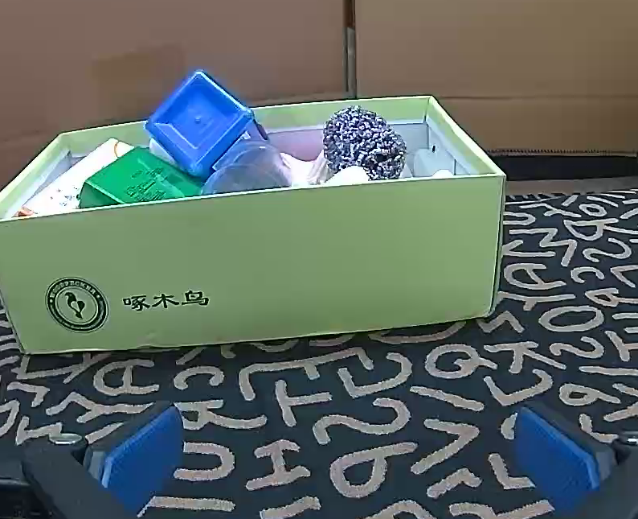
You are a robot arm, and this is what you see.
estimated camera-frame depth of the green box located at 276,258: 29.6 centimeters.
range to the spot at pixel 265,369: 30.1 centimeters.
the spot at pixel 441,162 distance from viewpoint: 38.4 centimeters.
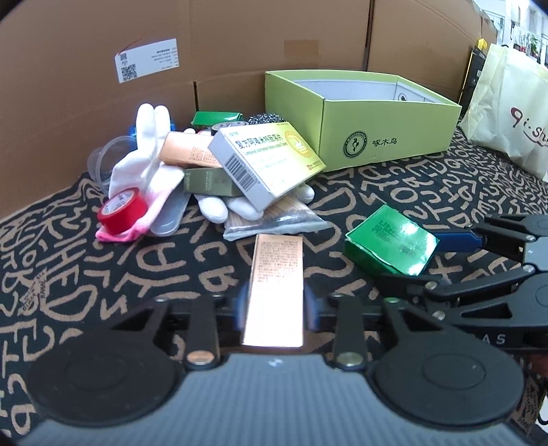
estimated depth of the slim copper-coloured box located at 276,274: 14.0 centimeters.
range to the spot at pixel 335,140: 25.7 centimeters.
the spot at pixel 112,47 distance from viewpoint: 19.9 centimeters.
